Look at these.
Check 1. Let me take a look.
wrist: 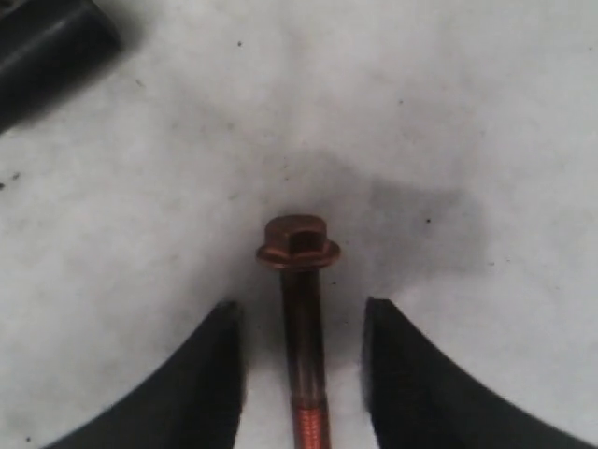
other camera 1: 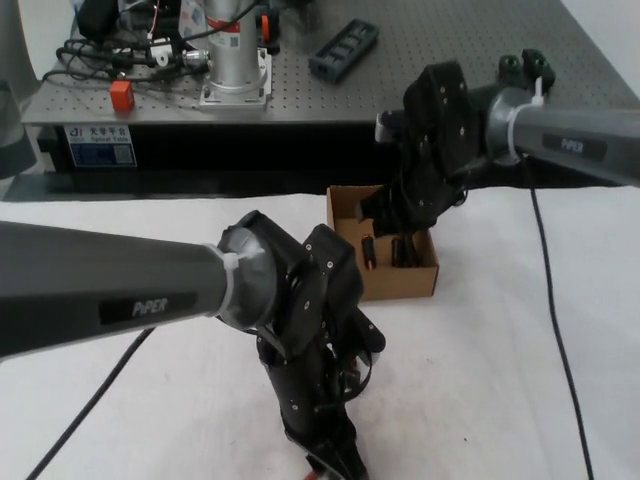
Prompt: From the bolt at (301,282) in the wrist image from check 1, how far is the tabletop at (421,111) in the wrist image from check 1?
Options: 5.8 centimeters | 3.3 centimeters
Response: 5.8 centimeters

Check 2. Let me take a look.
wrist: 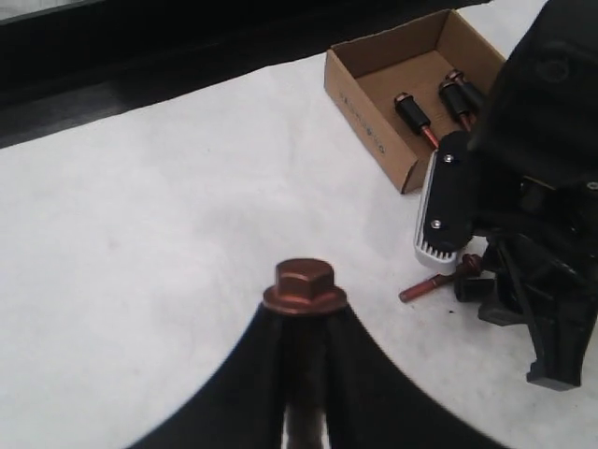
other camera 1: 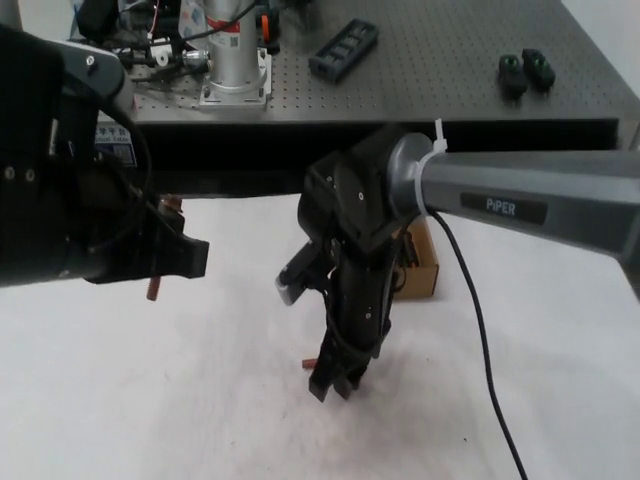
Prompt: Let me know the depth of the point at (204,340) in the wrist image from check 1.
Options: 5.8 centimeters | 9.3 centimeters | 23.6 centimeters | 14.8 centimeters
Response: 9.3 centimeters

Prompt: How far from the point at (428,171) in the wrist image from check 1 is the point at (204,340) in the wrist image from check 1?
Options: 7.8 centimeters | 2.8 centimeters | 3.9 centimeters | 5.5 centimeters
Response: 7.8 centimeters

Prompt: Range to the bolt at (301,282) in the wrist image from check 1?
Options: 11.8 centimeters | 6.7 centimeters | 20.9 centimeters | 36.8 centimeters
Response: 11.8 centimeters

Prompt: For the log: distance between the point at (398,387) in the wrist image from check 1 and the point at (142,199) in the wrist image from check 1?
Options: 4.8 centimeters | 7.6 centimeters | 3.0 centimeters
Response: 7.6 centimeters

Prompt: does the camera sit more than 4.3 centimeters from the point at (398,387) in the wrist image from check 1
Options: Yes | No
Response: Yes

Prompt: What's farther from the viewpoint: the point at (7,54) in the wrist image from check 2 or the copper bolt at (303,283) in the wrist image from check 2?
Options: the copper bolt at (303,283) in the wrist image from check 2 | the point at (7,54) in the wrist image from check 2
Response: the point at (7,54) in the wrist image from check 2

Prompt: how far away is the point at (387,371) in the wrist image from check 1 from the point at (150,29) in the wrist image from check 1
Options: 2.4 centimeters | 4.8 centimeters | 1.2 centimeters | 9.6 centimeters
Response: 9.6 centimeters

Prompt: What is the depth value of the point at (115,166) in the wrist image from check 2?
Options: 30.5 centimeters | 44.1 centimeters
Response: 44.1 centimeters

